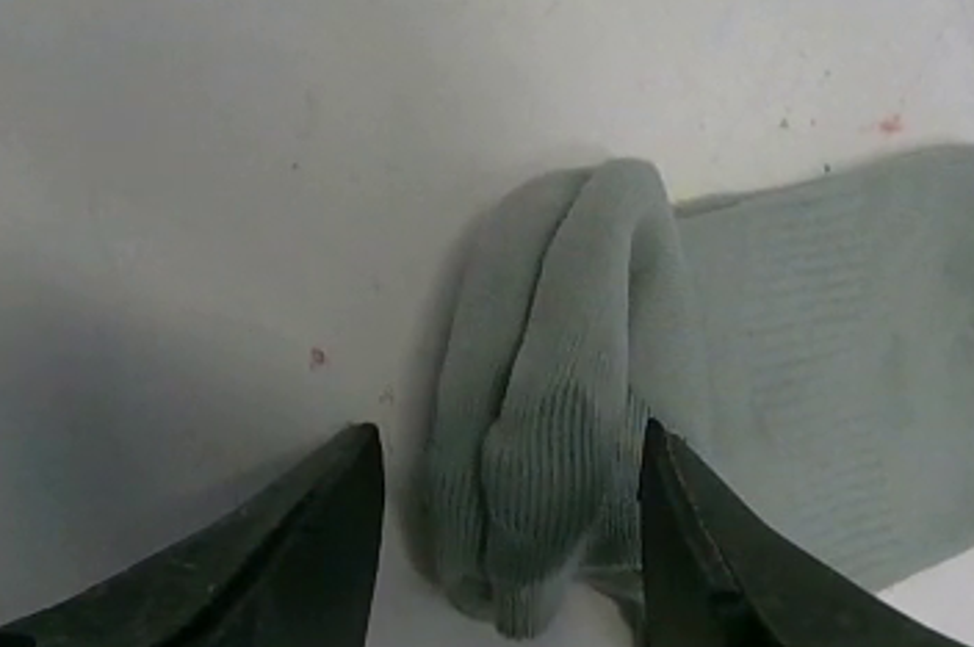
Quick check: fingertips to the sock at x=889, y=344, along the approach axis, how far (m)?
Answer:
0.042 m
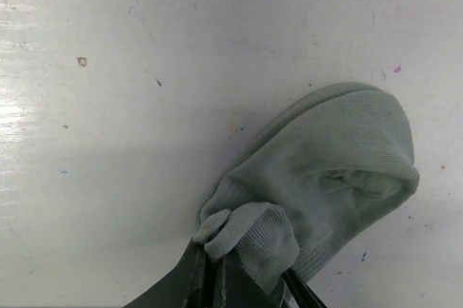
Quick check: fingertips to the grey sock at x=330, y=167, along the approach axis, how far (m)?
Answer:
0.032 m
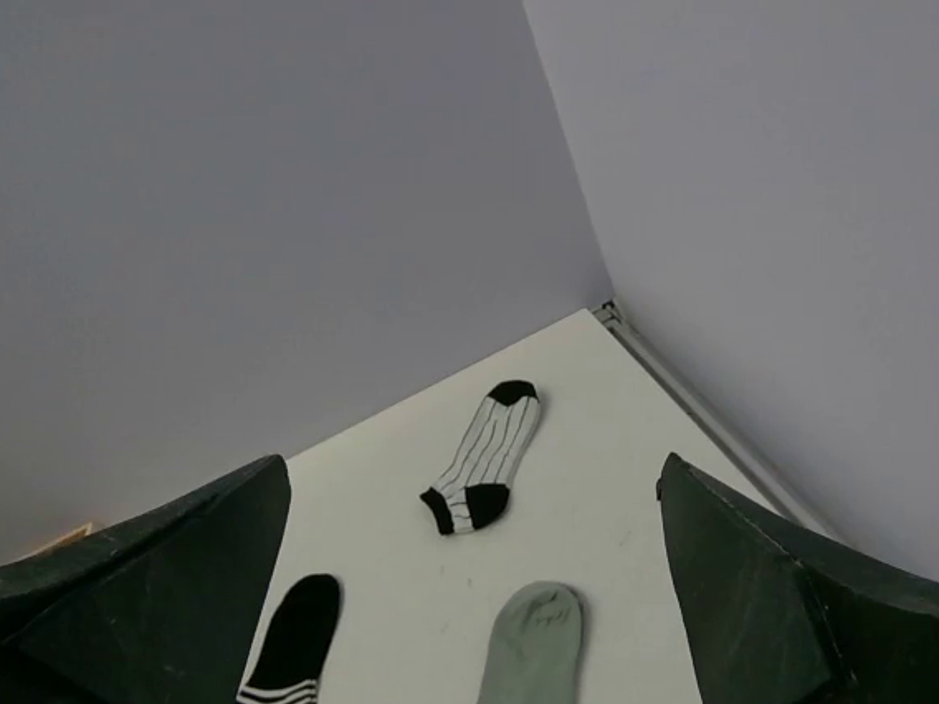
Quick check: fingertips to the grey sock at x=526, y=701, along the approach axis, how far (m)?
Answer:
0.054 m
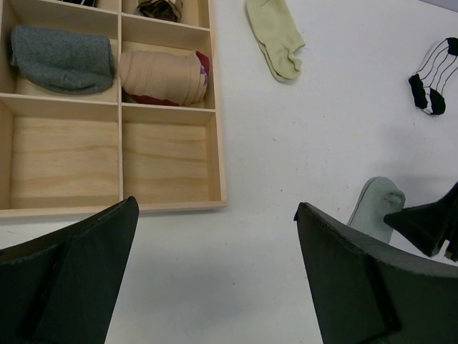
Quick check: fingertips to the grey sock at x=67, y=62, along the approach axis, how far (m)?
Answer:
0.198 m
